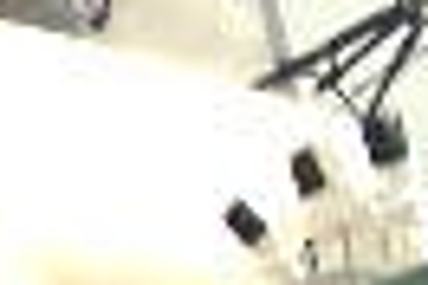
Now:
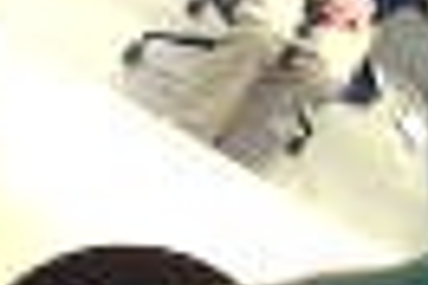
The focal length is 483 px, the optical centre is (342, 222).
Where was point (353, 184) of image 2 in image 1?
[178, 41]
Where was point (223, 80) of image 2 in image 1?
out of view
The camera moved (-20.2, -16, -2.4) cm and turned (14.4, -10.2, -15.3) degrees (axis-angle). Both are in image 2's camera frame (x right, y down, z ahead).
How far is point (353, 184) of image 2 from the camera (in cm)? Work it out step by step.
Match in image 1: (178, 41)
Lens distortion: too large to triangulate
Depth ≈ 189.9 cm
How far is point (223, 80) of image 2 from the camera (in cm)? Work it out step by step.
Match in image 1: out of view, so can't triangulate
Depth ≈ 107.0 cm
